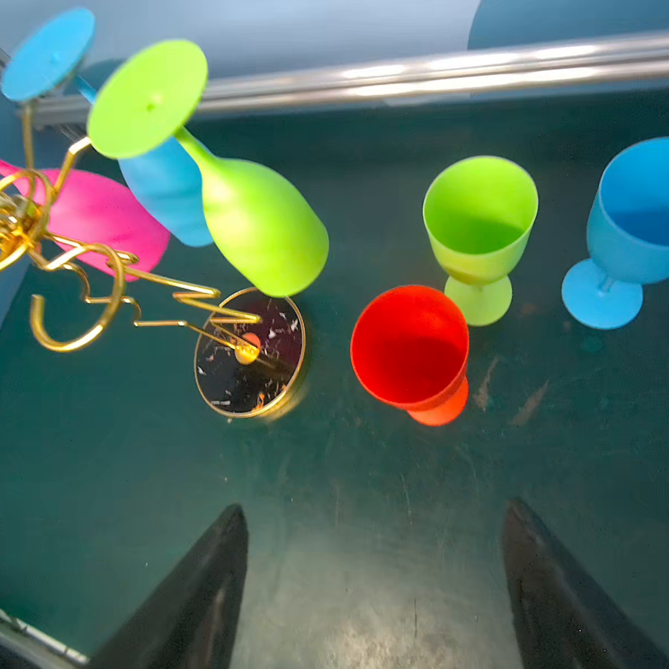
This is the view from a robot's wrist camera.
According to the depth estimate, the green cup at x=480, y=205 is 33.4 centimetres from the camera.
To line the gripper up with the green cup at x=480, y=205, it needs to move 10.4 centimetres right.
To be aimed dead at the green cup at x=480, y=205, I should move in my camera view up.
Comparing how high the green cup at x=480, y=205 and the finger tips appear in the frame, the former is higher.
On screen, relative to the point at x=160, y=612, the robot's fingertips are higher.
